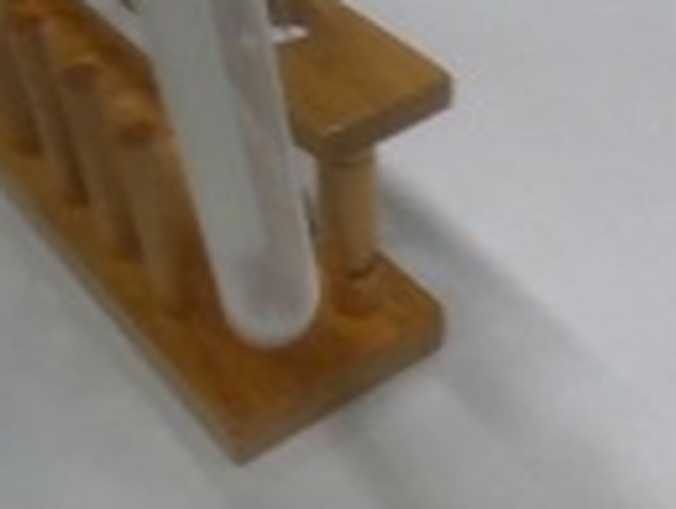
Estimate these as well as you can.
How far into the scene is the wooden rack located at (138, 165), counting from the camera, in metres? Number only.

0.271

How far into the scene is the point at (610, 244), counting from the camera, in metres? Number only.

0.337

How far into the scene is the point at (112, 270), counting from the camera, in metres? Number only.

0.317

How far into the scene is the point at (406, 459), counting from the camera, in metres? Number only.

0.281

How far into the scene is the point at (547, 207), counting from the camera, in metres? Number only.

0.351

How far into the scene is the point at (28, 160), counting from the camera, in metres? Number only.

0.356

